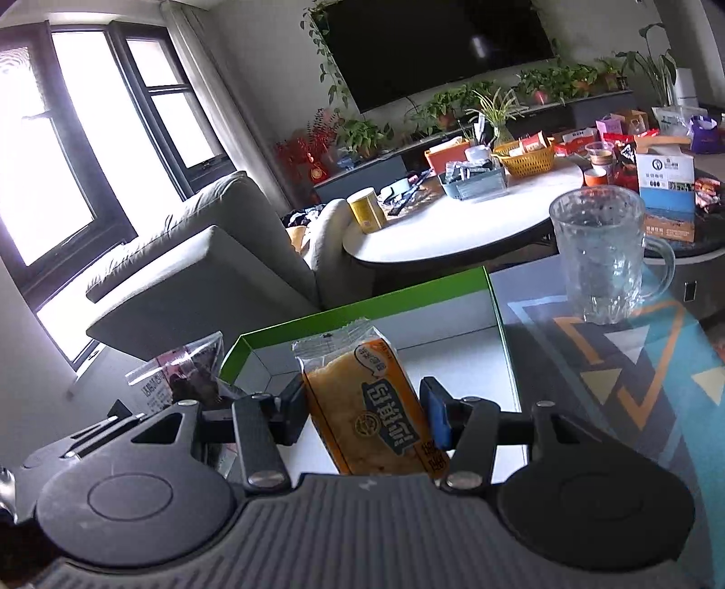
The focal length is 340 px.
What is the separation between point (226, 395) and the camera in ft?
0.60

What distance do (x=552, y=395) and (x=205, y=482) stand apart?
0.24 metres

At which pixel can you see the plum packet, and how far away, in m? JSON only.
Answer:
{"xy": [181, 375], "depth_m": 0.181}

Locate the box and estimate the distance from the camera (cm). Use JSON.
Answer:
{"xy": [364, 306], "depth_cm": 31.7}

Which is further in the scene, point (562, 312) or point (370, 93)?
point (370, 93)

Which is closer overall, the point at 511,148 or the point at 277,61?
the point at 511,148

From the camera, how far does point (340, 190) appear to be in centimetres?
238.1

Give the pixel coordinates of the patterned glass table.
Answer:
(635, 362)

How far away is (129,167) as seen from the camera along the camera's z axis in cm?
136.5

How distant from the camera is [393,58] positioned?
6.376ft

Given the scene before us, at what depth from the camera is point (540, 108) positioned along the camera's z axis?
1830mm

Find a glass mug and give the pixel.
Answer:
[602,253]

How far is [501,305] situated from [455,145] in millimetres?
957

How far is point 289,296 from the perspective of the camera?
735 millimetres

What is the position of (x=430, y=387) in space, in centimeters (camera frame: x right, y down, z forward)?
(2.3, 3.1, 11.7)

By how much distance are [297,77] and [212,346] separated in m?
2.57

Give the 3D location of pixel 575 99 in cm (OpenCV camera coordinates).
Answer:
(147.4, -141.8, 171.5)

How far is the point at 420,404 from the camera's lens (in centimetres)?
12.2

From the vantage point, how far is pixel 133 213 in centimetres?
136.2

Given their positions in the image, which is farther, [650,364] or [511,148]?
[511,148]

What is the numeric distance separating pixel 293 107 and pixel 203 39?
3.163 feet
